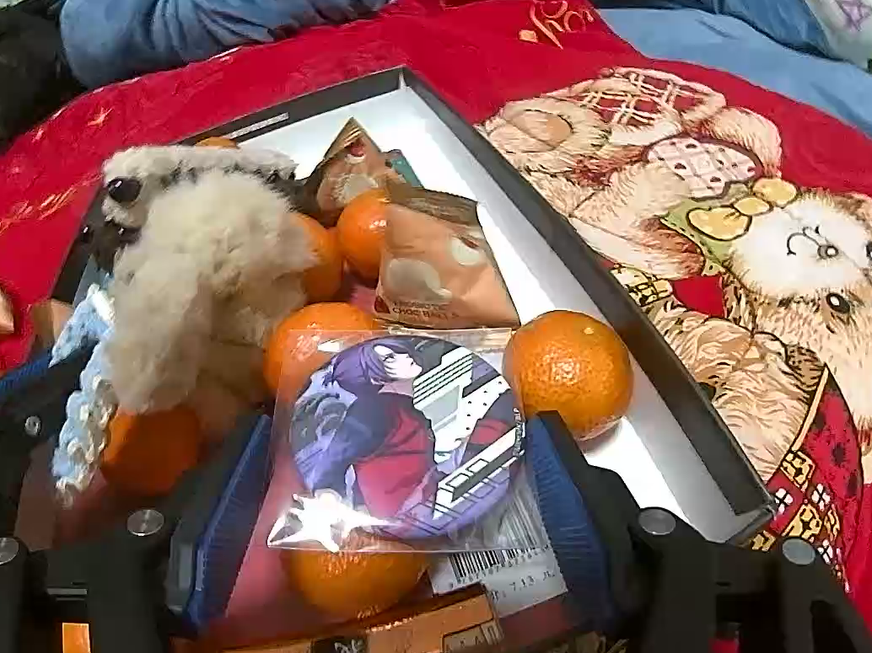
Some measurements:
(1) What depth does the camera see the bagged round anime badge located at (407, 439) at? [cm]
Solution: 11.2 cm
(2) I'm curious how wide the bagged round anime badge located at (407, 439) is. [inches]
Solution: 2.2 in
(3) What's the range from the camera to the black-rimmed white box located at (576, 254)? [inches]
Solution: 6.4 in
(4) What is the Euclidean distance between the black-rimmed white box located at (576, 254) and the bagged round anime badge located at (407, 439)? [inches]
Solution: 3.4 in
